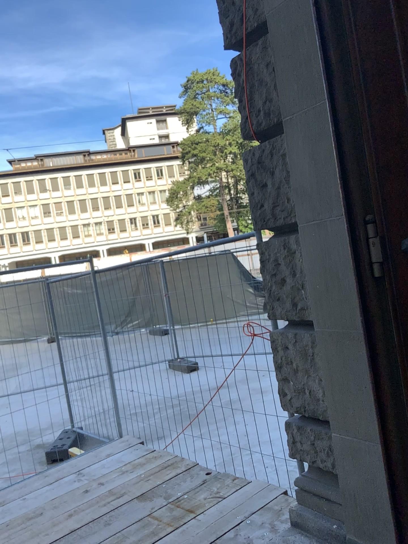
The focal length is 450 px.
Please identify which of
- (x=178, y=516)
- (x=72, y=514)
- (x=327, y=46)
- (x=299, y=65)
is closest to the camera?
(x=327, y=46)

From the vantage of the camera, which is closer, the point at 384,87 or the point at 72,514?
the point at 384,87

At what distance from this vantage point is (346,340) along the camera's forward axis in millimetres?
2035

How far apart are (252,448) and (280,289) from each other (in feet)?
8.16

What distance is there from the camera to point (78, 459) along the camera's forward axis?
400 centimetres

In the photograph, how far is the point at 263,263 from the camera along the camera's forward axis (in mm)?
2547

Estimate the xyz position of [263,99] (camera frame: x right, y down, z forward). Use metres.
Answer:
(0.31, -0.84, 2.30)

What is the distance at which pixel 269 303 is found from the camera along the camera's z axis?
2.52m

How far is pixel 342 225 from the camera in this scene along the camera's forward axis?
198cm

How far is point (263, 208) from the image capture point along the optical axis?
248 centimetres

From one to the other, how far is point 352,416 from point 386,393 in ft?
1.31

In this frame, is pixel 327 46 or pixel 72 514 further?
pixel 72 514

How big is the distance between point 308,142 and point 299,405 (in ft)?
4.42

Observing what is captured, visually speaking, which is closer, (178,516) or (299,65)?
(299,65)

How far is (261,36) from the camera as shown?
225cm

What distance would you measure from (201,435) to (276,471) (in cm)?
125

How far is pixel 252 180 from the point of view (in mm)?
2539

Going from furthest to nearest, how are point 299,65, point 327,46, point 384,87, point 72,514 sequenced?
point 72,514
point 299,65
point 327,46
point 384,87

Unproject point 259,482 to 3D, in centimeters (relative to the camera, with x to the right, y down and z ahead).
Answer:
(41, 158, 332)

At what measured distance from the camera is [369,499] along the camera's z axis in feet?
6.54

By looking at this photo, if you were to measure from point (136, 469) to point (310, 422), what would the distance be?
1802 millimetres

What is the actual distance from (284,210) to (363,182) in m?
0.68

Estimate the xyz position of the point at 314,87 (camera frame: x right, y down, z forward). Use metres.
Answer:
(0.49, -0.78, 1.99)
